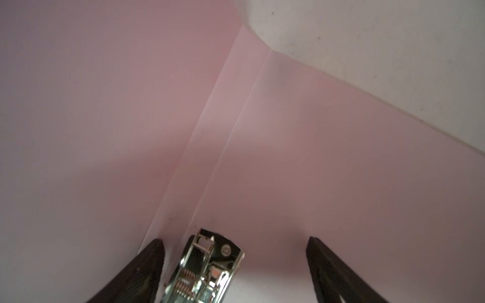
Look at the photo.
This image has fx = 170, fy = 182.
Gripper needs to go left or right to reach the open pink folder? Right.
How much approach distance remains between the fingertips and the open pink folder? 2.3 cm.
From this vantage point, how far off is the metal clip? 9.3 cm.
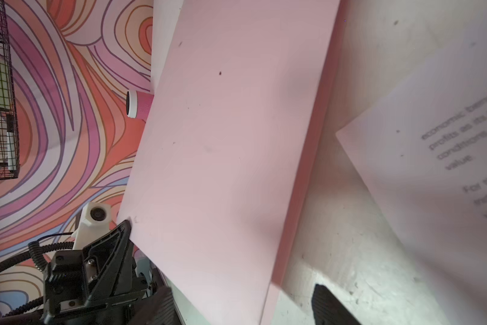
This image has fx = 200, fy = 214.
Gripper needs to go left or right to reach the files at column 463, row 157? Right.
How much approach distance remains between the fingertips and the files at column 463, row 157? 1.9 cm.
